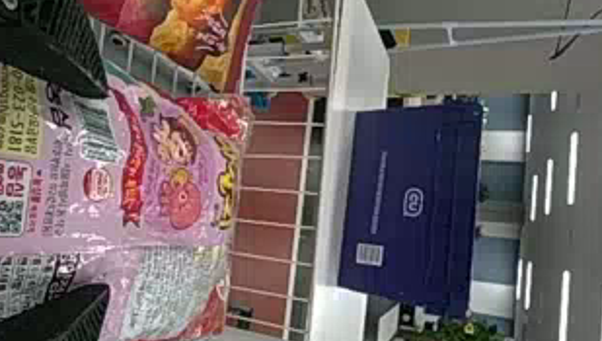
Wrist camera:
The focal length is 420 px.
what is distance of the spot at pixel <447, 78> to the camera

228 cm

Checking: how far is the pink bag @ <84, 191> from my camera right now?

15 cm

From the camera's point of view, is the spot at pixel <482, 242> or the spot at pixel <349, 213> farther away?

the spot at pixel <482, 242>

Range to the spot at pixel <131, 310>?

19 cm

Could you check which is nearer to the camera, the spot at pixel <562, 45> or the spot at pixel <449, 141>?

the spot at pixel <449, 141>

The pink bag @ <84, 191> and the spot at pixel <449, 141>: distance?

104 cm

